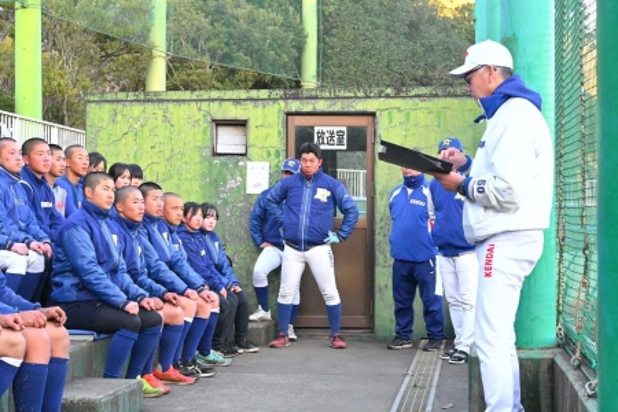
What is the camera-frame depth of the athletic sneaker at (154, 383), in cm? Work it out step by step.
Edge pixels: (144, 374), (167, 393)
Real size across the line of sight ~ 20.8 cm
Size in the image = sqrt((167 - 144)**2 + (393 - 374)**2) = 30 px
Focal length ~ 980 px
Depth = focal length * real size / size in the image = 980 * 20.8 / 30 = 679.5 cm
